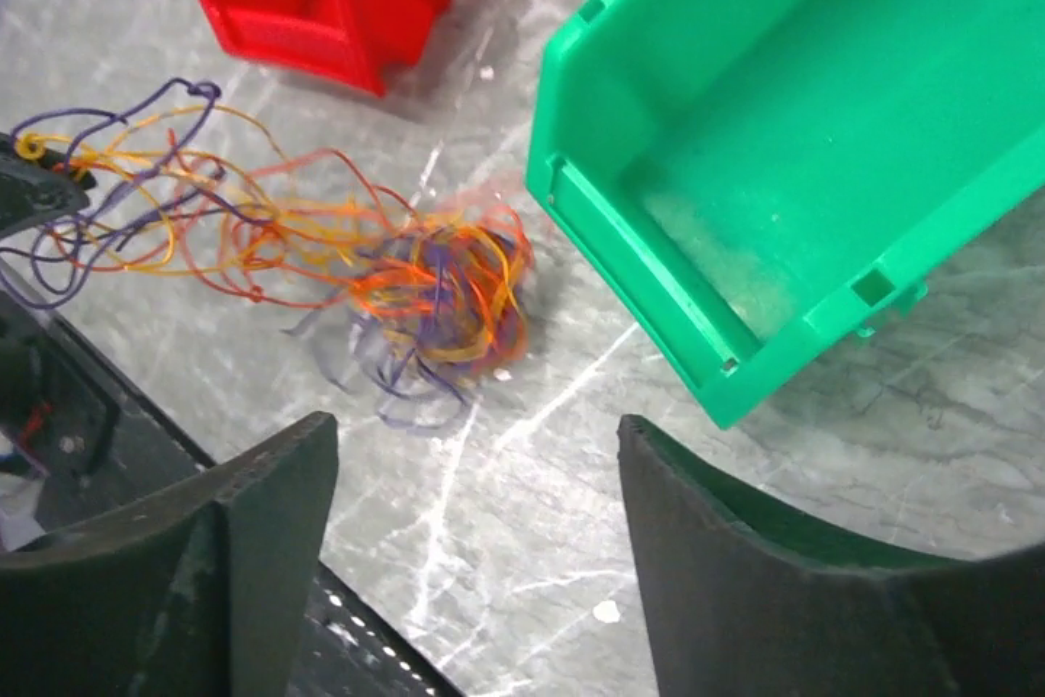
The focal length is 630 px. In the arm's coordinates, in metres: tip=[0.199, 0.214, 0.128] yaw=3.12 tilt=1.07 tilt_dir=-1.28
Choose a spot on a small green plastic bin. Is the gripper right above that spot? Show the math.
Small green plastic bin: at (784, 144)
Going straight down, the gripper lands at: (631, 422)
Offset right in the image: about 0.061 m
Offset up in the image: about 0.101 m
Image right, in the arm's axes = (cos(yaw), sin(yaw)) = (cos(3.12), sin(3.12)) = (-1.000, 0.022)
Image up, in the arm's axes = (-sin(yaw), cos(yaw)) = (-0.022, -1.000)
Move = offset right * image right + offset up * image up = 0.061 * (-1.000, 0.022) + 0.101 * (-0.022, -1.000) = (-0.063, -0.100) m
Target = tip + move = (0.199, 0.214) + (-0.063, -0.100) = (0.136, 0.114) m
Distance to move = sqrt((-0.063)^2 + (-0.100)^2) = 0.118 m
Lined up (within 0.02 m)? 0.118 >= 0.02, so no
